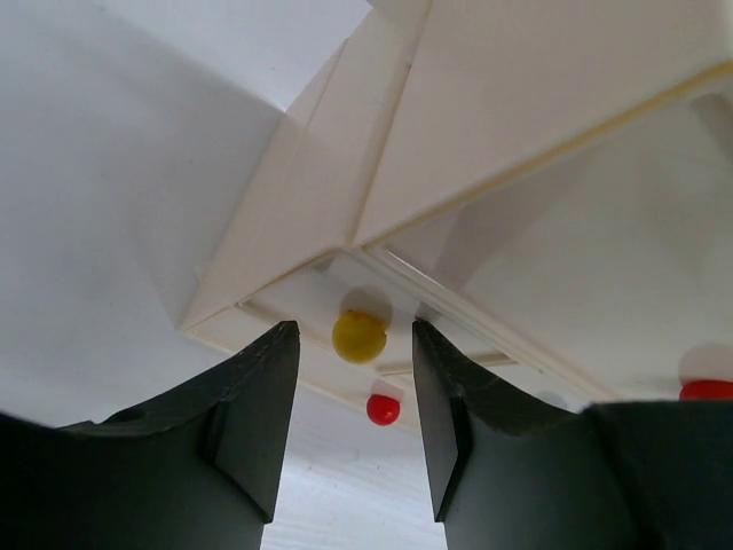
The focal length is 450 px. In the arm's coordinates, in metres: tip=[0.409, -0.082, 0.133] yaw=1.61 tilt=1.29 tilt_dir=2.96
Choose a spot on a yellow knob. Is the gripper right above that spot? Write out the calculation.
Yellow knob: at (357, 337)
Where the gripper would land: (352, 330)
Gap right in the image ≈ 0.003 m
Gap up in the image ≈ -0.001 m
Image right, in the arm's axes = (cos(yaw), sin(yaw)) = (cos(1.61), sin(1.61)) = (-0.039, 0.999)
Image up, in the arm's axes = (-sin(yaw), cos(yaw)) = (-0.999, -0.039)
Move = gap right × image right + gap up × image up = 0.003 × (-0.039, 0.999) + (-0.001) × (-0.999, -0.039) = (0.001, 0.003) m
Target = tip + move = (0.409, -0.082) + (0.001, 0.003) = (0.410, -0.079) m
Length of the move = √(0.001² + 0.003²) = 0.003 m
Lined up (within 0.02 m)? 0.003 < 0.02, so yes
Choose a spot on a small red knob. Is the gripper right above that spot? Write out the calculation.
Small red knob: at (383, 409)
Where the gripper would land: (352, 330)
Gap right in the image ≈ 0.076 m
Gap up in the image ≈ -0.020 m
Image right, in the arm's axes = (cos(yaw), sin(yaw)) = (cos(1.61), sin(1.61)) = (-0.039, 0.999)
Image up, in the arm's axes = (-sin(yaw), cos(yaw)) = (-0.999, -0.039)
Move = gap right × image right + gap up × image up = 0.076 × (-0.039, 0.999) + (-0.020) × (-0.999, -0.039) = (0.017, 0.077) m
Target = tip + move = (0.409, -0.082) + (0.017, 0.077) = (0.426, -0.005) m
Length of the move = √(0.017² + 0.077²) = 0.079 m
Lined up (within 0.02 m)? 0.079 ≥ 0.02, so no
